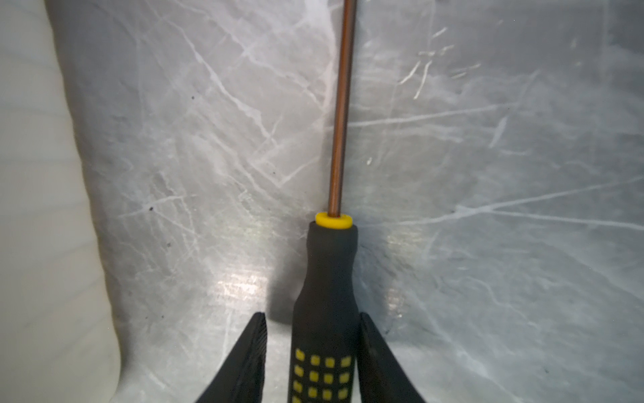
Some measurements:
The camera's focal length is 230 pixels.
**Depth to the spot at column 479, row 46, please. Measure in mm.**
82 mm

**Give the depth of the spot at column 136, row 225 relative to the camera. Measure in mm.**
100 mm

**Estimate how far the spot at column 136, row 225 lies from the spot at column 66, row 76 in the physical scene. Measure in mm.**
62 mm

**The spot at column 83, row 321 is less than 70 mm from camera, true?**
no

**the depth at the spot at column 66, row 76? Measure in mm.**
91 mm

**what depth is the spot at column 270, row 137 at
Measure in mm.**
91 mm

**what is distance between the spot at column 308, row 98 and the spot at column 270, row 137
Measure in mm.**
21 mm

